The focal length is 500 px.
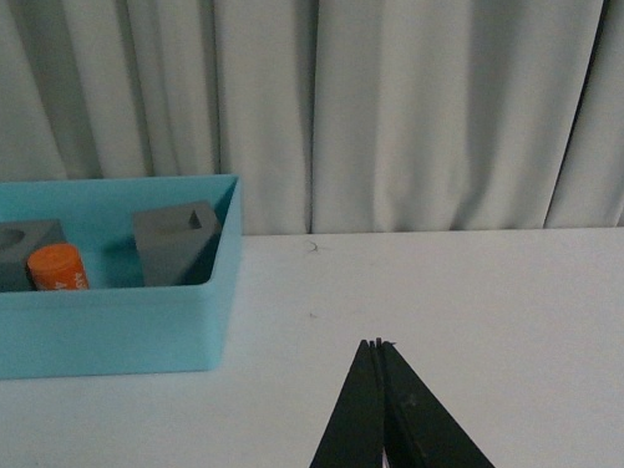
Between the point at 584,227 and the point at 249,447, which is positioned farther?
the point at 584,227

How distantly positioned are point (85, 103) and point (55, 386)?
0.334 metres

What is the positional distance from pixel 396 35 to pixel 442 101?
0.334 ft

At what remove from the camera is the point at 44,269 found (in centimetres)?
47.1

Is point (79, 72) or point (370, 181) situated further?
point (370, 181)

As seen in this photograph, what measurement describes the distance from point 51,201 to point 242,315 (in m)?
0.292

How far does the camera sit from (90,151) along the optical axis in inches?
24.79

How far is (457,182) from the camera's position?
0.664 meters

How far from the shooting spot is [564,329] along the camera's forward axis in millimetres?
511

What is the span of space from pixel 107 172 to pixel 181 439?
1.184 ft

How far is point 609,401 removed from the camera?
427mm

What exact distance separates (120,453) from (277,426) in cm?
12.5

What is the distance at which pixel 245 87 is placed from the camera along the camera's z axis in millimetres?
570

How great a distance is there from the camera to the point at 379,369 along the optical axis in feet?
0.286

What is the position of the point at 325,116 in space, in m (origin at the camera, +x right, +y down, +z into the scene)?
(0.016, -0.139, 0.586)

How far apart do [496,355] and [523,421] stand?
80mm

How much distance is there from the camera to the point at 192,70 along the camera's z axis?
559 mm

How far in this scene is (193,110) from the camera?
0.581 meters

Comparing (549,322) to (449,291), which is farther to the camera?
(449,291)

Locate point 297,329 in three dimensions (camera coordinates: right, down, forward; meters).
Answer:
(-0.016, 0.099, 0.517)

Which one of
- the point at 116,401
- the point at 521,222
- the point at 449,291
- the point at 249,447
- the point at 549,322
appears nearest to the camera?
the point at 249,447

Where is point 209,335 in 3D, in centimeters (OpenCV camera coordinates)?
(-9.0, 9.0, 43.9)

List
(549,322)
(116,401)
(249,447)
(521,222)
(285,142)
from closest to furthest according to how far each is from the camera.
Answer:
(249,447)
(116,401)
(549,322)
(285,142)
(521,222)
